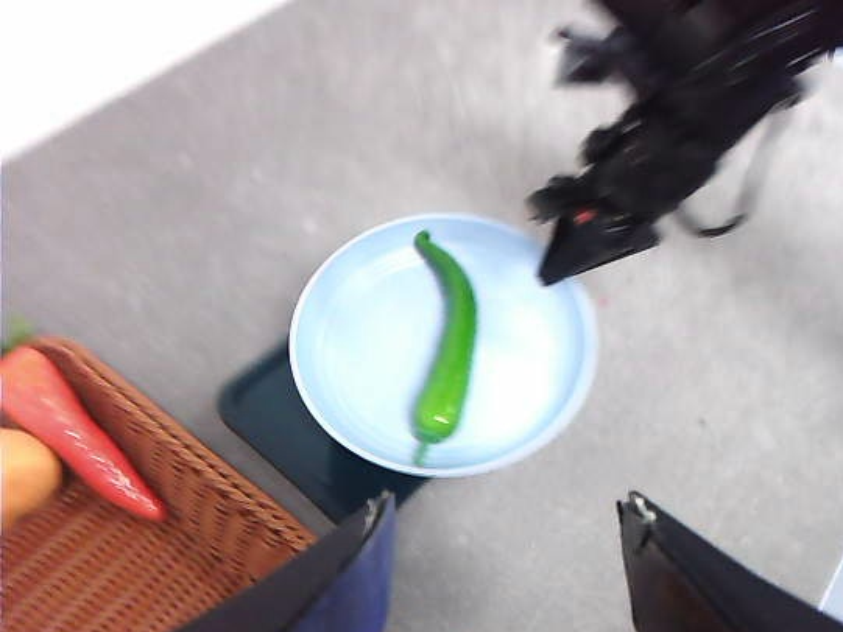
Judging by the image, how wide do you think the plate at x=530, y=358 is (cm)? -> The plate at x=530, y=358: about 18.3 cm.
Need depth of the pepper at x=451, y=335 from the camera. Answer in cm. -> Looks like 44.8 cm.
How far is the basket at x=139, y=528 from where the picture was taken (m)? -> 0.460 m from the camera.
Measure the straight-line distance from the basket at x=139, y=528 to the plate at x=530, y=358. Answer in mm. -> 276 mm or so.
